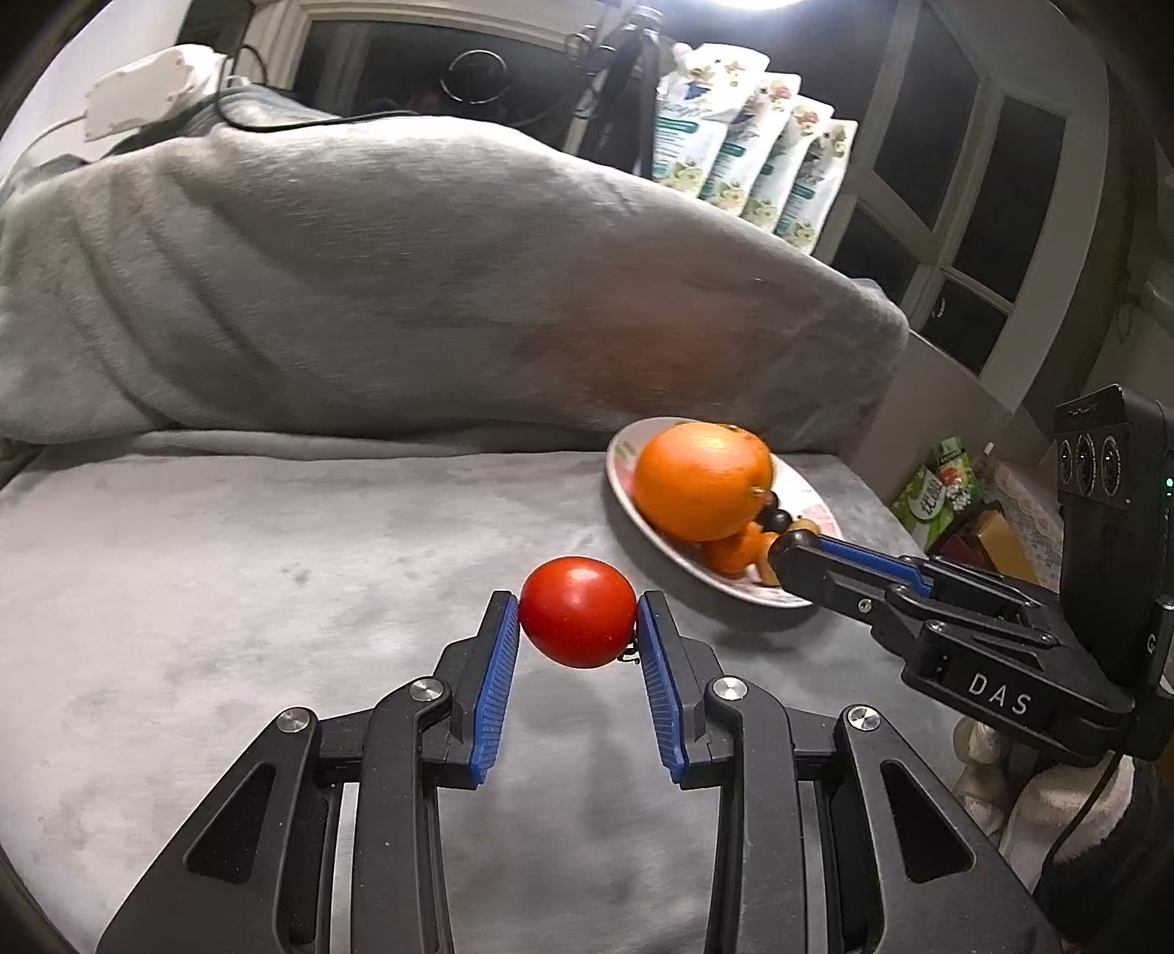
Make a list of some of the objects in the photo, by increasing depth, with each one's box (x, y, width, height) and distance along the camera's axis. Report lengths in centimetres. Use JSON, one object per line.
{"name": "gray blanket", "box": [0, 111, 906, 342], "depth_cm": 21.4}
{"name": "large orange fruit", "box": [632, 422, 141, 120], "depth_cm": 21.6}
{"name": "white plate", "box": [606, 417, 236, 191], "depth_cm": 32.8}
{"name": "white pouch", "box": [700, 73, 101, 142], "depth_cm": 37.0}
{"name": "white pouch", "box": [775, 120, 83, 135], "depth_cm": 41.3}
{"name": "white pouch", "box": [741, 97, 93, 134], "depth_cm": 42.0}
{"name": "green snack package", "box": [891, 437, 89, 116], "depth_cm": 60.9}

